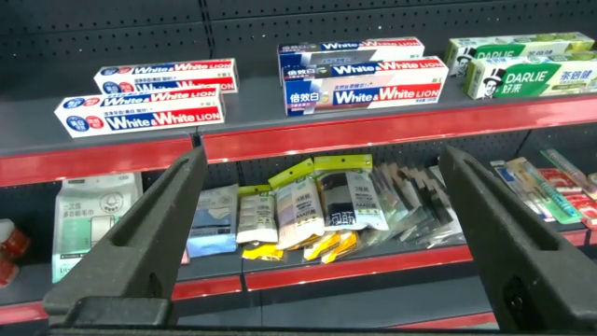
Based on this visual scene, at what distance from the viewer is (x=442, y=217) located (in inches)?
29.64

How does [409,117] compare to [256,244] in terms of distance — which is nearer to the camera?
[409,117]

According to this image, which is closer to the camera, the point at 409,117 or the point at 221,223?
the point at 409,117

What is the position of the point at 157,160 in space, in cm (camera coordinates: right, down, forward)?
(-19.4, -1.0, 43.1)

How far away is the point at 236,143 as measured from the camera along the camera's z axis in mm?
429

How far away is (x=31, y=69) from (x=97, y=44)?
0.129m

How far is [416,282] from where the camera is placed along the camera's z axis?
40.25 inches

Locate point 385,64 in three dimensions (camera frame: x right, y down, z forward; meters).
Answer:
(0.124, -0.141, 0.424)

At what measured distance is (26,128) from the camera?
457 mm

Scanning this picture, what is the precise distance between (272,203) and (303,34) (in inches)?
16.51

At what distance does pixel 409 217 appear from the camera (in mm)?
751

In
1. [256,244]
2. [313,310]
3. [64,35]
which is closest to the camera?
[64,35]

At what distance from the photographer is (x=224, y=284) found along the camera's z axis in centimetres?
72.5

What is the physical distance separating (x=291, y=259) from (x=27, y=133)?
0.546 m

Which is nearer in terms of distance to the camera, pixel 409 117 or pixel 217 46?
pixel 409 117

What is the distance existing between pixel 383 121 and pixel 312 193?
1.197 feet

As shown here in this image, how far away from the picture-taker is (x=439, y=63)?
42.8 centimetres

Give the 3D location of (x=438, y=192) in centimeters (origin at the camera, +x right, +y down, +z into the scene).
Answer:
(37.9, 6.8, 81.5)

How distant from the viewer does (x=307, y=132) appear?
43.1cm

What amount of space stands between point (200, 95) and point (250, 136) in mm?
86

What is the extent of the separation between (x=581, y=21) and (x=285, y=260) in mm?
861

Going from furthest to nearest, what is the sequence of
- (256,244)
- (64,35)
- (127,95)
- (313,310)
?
(313,310)
(256,244)
(64,35)
(127,95)

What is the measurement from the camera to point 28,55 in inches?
23.42
